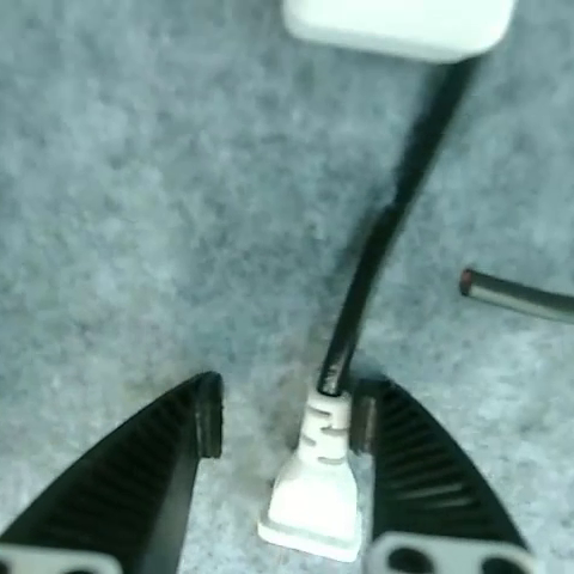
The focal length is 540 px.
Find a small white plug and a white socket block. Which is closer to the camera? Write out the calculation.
Small white plug: at (311, 517), depth ≈ 11.6 cm
White socket block: at (431, 30), depth ≈ 6.9 cm
Depths: 6.9 < 11.6
Answer: white socket block
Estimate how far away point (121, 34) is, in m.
0.089
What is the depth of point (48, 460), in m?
0.125
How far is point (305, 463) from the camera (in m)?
0.115
